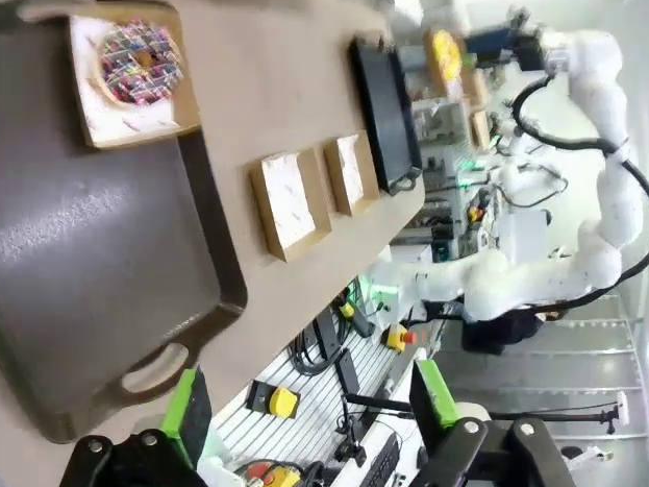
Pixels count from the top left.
The camera's distance to the surface at (444, 123) comes out to 257.2 cm.
The surface at (121, 413) lies at a distance from the brown tray at (82, 256) of about 16.1 cm.
The offset in depth of the surface at (634, 363) relative to the surface at (150, 249) is 246.5 cm.
Between the surface at (277, 96) and the surface at (110, 341), the one lying at greater depth is the surface at (277, 96).
Of the two, the brown tray at (82, 256) and the surface at (597, 370), the one nearest the camera is the brown tray at (82, 256).
